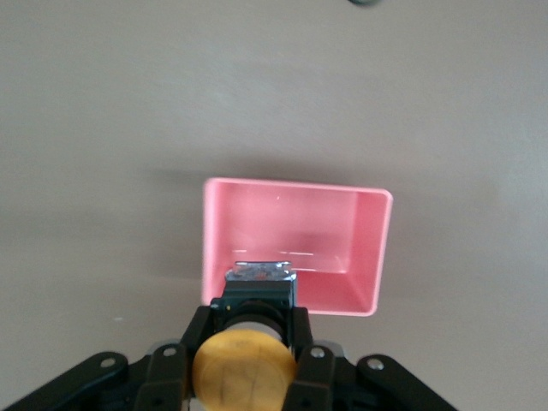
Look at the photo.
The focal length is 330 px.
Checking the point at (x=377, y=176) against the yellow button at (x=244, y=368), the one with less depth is the yellow button at (x=244, y=368).
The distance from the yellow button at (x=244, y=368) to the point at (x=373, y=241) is 19.7 cm.
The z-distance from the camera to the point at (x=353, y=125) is 31.5 cm.
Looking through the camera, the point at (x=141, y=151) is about 31.6 cm away.
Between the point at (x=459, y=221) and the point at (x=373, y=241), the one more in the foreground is the point at (x=373, y=241).
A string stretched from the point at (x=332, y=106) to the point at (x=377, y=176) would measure 8.1 cm.
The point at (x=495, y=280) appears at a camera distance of 35.0 cm.
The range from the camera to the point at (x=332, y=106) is 31.1 cm.
